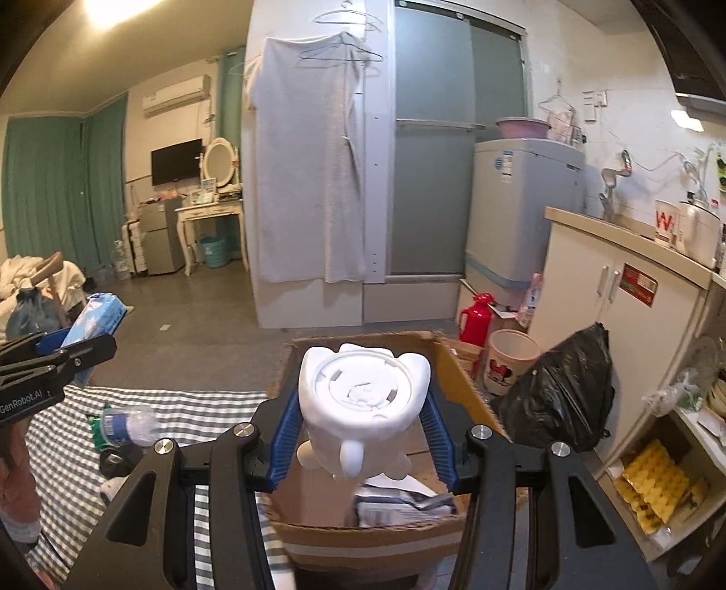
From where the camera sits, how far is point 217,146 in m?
2.31

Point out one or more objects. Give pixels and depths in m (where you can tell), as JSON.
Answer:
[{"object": "black rubbish bag", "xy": [558, 395], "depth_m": 0.691}, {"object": "red flask", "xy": [474, 317], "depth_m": 1.171}, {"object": "white cat-shaped plastic toy", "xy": [363, 400], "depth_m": 0.086}, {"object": "clear plastic bottle", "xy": [129, 419]}, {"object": "tablecloth", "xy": [195, 408], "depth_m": 0.366}, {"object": "small bin", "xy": [510, 360], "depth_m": 0.979}]

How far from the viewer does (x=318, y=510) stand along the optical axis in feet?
0.91

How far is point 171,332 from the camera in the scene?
1.53 m

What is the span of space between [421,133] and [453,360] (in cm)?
134.1

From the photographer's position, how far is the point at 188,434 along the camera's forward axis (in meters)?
0.32

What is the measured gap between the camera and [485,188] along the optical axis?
1.21 m

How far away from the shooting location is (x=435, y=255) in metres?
1.56

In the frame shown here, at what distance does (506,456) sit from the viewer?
62 millimetres

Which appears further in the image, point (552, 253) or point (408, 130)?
point (408, 130)

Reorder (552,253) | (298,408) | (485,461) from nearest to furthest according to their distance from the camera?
1. (485,461)
2. (298,408)
3. (552,253)

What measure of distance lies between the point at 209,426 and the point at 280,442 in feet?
1.18

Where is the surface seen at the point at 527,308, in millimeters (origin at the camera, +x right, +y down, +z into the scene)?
(723, 16, 1086)

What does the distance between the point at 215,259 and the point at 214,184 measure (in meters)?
0.82

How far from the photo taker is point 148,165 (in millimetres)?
2310

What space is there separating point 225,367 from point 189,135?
271.2 centimetres

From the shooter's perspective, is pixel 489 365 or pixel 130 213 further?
pixel 130 213

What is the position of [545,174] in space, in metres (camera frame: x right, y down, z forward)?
(0.766, -0.549, 0.902)
